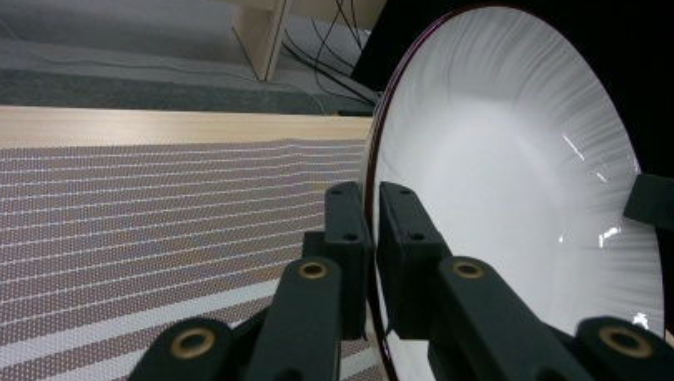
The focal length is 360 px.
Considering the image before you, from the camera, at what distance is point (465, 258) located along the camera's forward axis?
74 mm

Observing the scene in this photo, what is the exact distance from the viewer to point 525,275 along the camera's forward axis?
183 mm

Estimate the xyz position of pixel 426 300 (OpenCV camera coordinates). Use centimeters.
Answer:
(1.9, 2.4, 7.8)

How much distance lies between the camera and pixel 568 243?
19.2 centimetres

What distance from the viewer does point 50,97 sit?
116.7 cm

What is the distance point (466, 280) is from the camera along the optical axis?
0.067 metres

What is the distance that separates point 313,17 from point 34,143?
1470 millimetres

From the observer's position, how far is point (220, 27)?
191.5 cm

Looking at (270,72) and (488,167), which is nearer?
(488,167)

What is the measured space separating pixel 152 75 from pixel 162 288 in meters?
1.443

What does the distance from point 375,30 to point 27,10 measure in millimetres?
1384

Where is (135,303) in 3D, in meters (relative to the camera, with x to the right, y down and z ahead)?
(-0.124, 0.070, 0.222)

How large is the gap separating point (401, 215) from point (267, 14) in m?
1.694

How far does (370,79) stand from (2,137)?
1422mm

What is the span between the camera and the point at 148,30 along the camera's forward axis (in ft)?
5.397

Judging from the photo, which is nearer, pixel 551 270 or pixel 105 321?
pixel 551 270

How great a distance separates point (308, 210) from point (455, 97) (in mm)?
188

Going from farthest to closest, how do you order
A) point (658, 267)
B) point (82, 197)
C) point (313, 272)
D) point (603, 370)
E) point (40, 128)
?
point (40, 128), point (82, 197), point (658, 267), point (313, 272), point (603, 370)

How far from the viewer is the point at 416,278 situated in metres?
0.077

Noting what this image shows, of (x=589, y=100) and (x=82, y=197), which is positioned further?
(x=82, y=197)

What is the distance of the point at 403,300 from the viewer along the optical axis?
0.078 m

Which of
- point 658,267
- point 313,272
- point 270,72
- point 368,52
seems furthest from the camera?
point 270,72

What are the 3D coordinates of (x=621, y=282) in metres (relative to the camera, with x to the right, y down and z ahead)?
(0.146, 0.047, 0.183)
